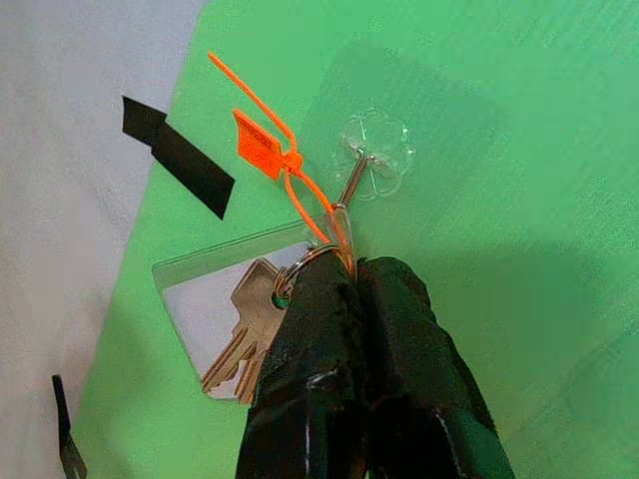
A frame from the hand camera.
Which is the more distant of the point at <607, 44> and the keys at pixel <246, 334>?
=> keys at pixel <246, 334>
